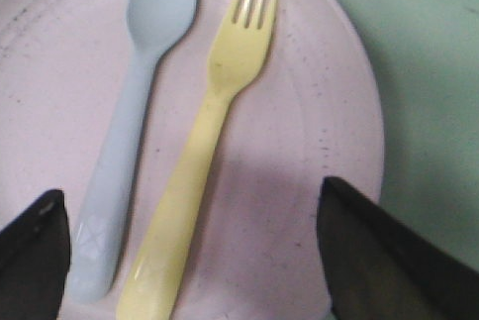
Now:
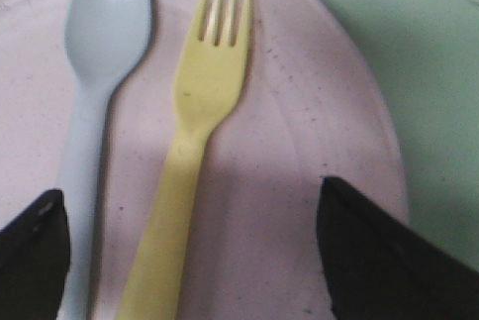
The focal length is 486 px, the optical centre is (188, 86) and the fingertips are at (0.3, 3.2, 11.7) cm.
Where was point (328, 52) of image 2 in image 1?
[335, 38]
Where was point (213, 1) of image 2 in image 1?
out of view
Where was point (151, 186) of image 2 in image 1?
[182, 136]
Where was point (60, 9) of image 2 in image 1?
out of view
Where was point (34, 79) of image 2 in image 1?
[100, 43]
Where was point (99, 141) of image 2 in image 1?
[145, 96]
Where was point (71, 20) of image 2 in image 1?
out of view
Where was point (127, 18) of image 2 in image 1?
[177, 0]
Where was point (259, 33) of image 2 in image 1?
[282, 20]
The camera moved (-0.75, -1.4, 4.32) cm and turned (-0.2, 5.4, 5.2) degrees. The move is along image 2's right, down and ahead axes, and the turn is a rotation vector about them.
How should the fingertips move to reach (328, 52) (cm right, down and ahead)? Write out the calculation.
In image 1: (335, 38)
Lens distortion: small
Corrected for the turn = (335, 38) rotated by (0.2, -5.4, -5.2) degrees = (281, 27)
Shift in x = 281 - 328 = -47 px
Pixels from centre = 281 - 188 = 93 px
Depth = (focal length * move right - pixels from centre * move ahead) / shift = (486 * (-0.75) - 93 * 4.32) / (-47) = (-364.5 - 401.76) / (-47) = -766.26 / (-47) = 16.3 cm
Right of the camera = (x - centre x) * depth / focal length = (328 - 188) * 16.3 / 486 = 4.7 cm
Down from the camera = (y - centre y) * depth / focal length = (52 - 86) * 16.3 / 486 = -1.1 cm
From the fingertips = (right, down, depth) - fingertips = (4.7, -1.1, 16.3) - (0.3, 3.2, 11.7) = (4.4, -4.3, 4.6) cm
Is that point where the fingertips would close? no
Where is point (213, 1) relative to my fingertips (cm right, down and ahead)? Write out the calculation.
In image 1: out of view, so can't triangulate
Estimated depth ≈ 18.5 cm
Right of the camera = (x - centre x) * depth / focal length = (213 - 188) * 18.5 / 486 = 1.0 cm
Down from the camera = (y - centre y) * depth / focal length = (1 - 86) * 18.5 / 486 = -3.2 cm
From the fingertips = (right, down, depth) - fingertips = (1.0, -3.2, 18.5) - (0.3, 3.2, 11.7) = (0.7, -6.4, 6.8) cm
Is that point where the fingertips would close? no
